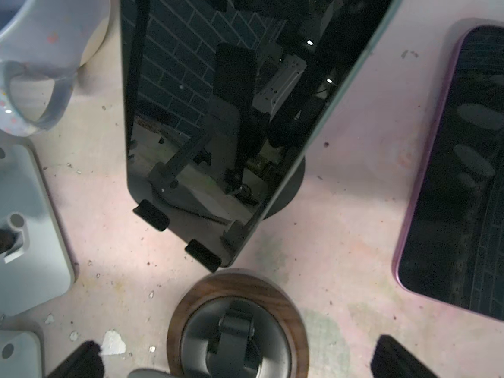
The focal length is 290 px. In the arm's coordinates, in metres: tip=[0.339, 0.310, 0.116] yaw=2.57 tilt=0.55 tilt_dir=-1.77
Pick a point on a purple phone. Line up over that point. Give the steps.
Purple phone: at (502, 171)
Spot straight below the gripper: (262, 274)
Error right in the image ≈ 0.134 m
Error up in the image ≈ 0.060 m
Image right, in the arm's axes = (cos(yaw), sin(yaw)) = (cos(2.57), sin(2.57)) = (-0.841, 0.541)
Image up, in the arm's axes = (-sin(yaw), cos(yaw)) = (-0.541, -0.841)
Move = error right * image right + error up * image up = 0.134 * (-0.841, 0.541) + 0.060 * (-0.541, -0.841) = (-0.145, 0.022) m
Goal = tip + move = (0.339, 0.310) + (-0.145, 0.022) = (0.194, 0.332) m
Length of the move = sqrt((-0.145)^2 + 0.022^2) = 0.147 m
Already lined up (within 0.02 m)? 0.147 >= 0.02, so no
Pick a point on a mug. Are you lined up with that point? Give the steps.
Mug: at (76, 14)
Spot straight below the gripper: (262, 274)
Error right in the image ≈ -0.093 m
Error up in the image ≈ 0.141 m
Image right, in the arm's axes = (cos(yaw), sin(yaw)) = (cos(2.57), sin(2.57)) = (-0.841, 0.541)
Image up, in the arm's axes = (-sin(yaw), cos(yaw)) = (-0.541, -0.841)
Move = error right * image right + error up * image up = -0.093 * (-0.841, 0.541) + 0.141 * (-0.541, -0.841) = (0.002, -0.169) m
Goal = tip + move = (0.339, 0.310) + (0.002, -0.169) = (0.341, 0.141) m
Length of the move = sqrt(0.002^2 + (-0.169)^2) = 0.169 m
Lined up (within 0.02 m)? 0.169 >= 0.02, so no
